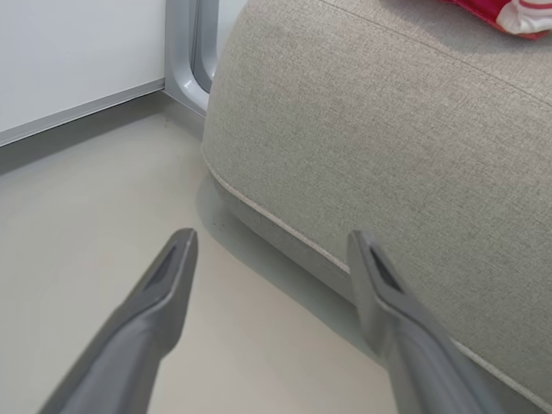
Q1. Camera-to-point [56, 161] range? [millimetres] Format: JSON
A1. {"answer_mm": 540}

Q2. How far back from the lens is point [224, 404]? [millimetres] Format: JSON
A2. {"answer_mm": 369}

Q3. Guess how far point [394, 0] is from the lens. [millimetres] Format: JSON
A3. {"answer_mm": 304}

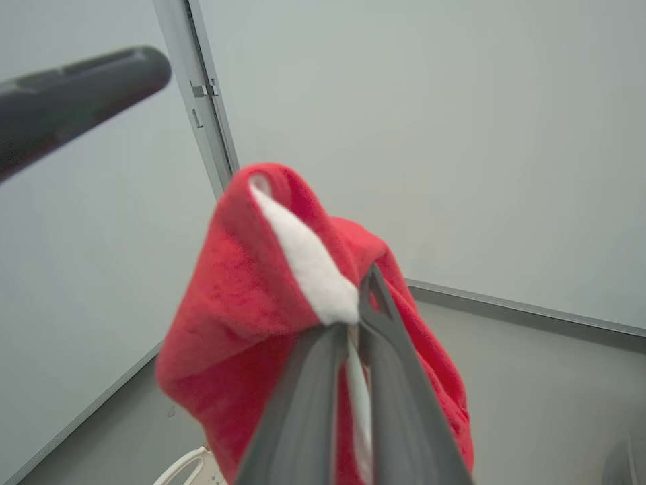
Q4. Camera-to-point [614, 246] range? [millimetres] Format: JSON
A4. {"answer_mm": 498}

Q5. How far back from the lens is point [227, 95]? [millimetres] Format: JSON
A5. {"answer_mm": 698}

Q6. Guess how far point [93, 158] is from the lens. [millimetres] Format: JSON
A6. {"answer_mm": 506}

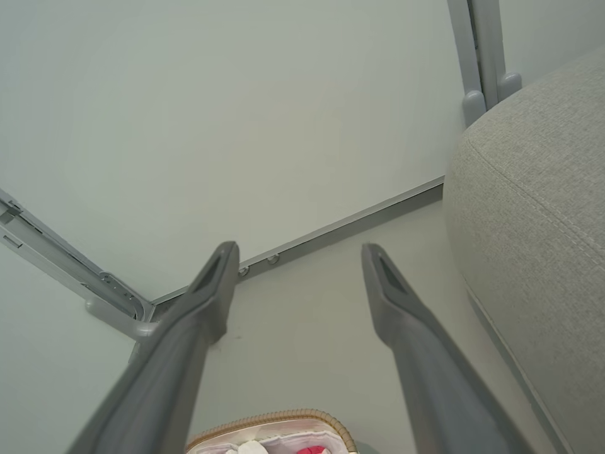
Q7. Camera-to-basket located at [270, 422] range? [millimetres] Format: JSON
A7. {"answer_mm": 409}

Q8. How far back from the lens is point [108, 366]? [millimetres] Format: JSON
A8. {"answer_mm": 677}

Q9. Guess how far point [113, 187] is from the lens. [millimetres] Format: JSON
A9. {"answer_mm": 650}

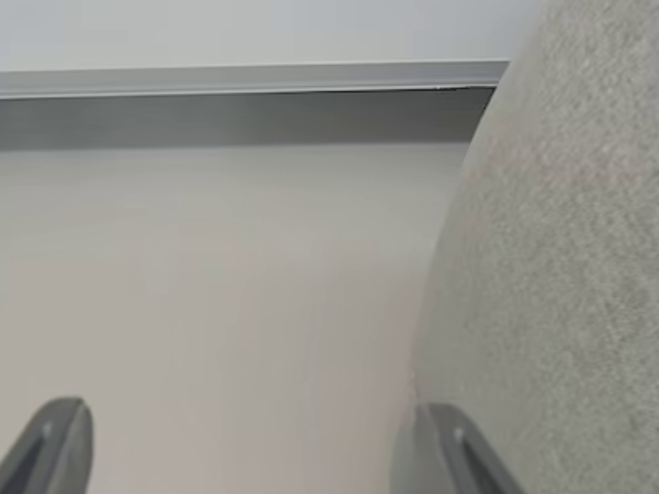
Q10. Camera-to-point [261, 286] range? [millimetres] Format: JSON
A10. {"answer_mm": 510}

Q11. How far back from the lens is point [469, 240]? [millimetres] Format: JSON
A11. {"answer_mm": 257}

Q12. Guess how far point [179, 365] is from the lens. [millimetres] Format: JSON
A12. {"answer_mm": 463}

